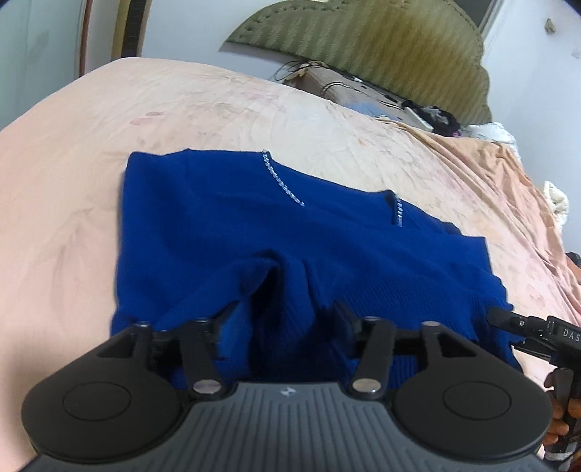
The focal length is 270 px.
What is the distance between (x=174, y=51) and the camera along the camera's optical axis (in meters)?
0.988

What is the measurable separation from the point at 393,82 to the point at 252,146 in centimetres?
145.7

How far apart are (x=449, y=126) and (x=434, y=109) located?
0.453 feet

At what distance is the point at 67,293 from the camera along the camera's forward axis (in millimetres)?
136

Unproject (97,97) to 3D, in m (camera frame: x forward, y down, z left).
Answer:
(0.298, -0.222, 0.295)

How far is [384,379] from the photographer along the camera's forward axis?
6.1cm

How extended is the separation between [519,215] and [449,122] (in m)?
0.674

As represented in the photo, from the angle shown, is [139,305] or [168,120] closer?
[139,305]

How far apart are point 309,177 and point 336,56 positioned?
4.074 feet

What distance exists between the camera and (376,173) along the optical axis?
400 mm

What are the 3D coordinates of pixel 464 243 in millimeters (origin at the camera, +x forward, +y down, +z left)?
(327, 4, -247)

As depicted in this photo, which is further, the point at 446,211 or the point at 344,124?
the point at 344,124

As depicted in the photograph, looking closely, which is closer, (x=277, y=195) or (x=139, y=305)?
(x=139, y=305)

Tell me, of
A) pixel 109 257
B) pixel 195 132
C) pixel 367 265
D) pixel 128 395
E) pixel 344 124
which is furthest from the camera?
pixel 344 124

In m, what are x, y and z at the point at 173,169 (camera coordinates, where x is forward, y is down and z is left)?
(0.212, -0.061, 0.097)

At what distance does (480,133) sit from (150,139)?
101.0 centimetres

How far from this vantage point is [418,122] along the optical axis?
1.045 m

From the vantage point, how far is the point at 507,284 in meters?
0.346

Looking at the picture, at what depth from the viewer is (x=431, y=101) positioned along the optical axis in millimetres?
1454

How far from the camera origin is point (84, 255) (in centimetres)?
15.8

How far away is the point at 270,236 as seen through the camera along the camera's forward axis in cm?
21.7

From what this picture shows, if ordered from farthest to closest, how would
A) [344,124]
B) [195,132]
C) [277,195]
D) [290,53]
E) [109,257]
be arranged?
[290,53], [344,124], [195,132], [277,195], [109,257]

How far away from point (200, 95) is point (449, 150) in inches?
26.70
